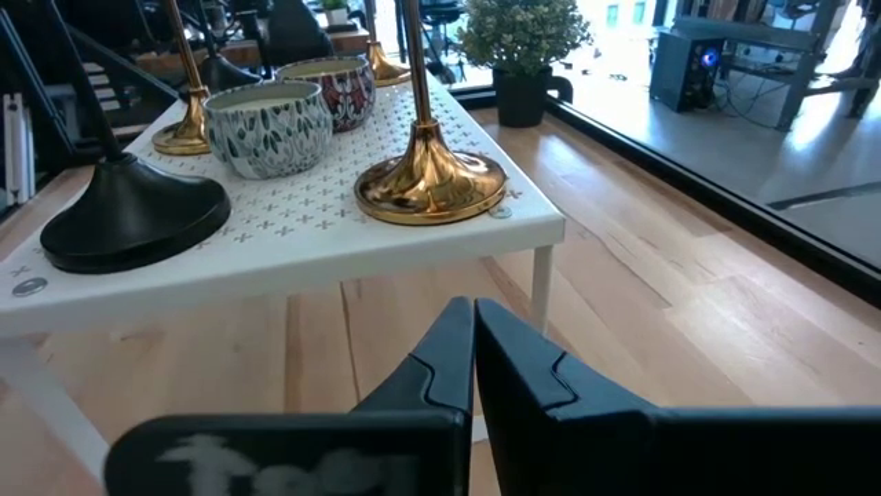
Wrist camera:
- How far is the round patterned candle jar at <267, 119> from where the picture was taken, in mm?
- About 195 mm
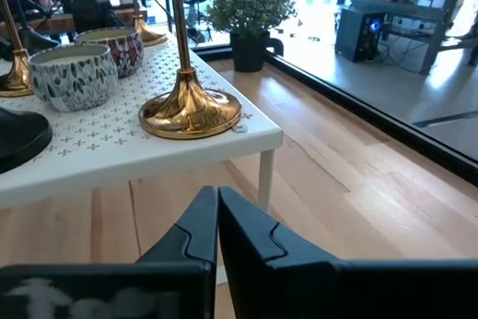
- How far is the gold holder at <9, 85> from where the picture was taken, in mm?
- About 257 mm
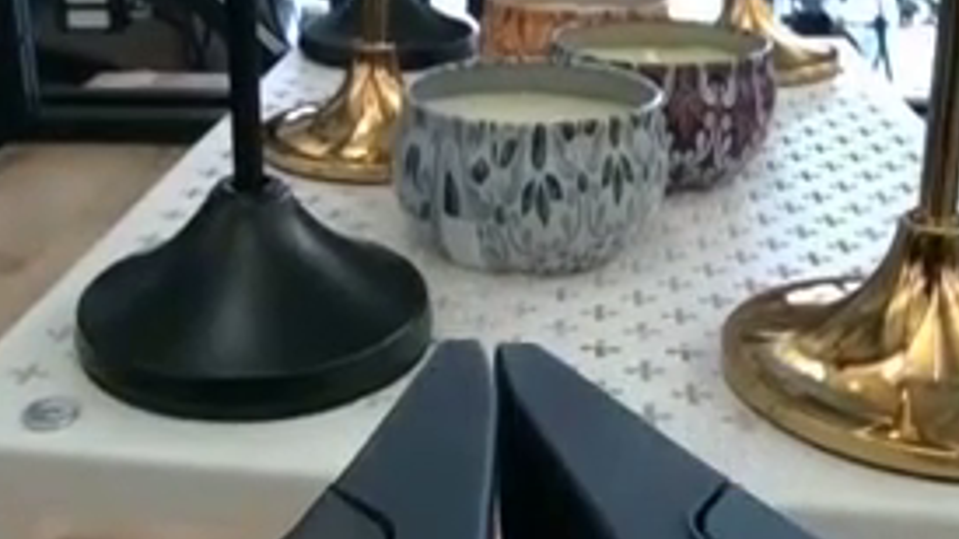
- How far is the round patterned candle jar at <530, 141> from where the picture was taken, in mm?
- About 223 mm
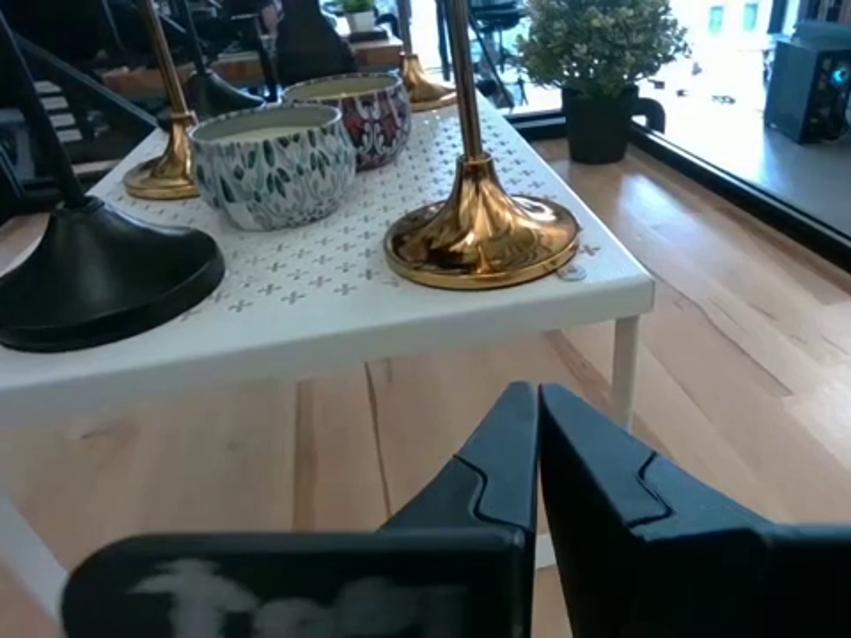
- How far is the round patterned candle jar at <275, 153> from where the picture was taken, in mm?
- About 194 mm
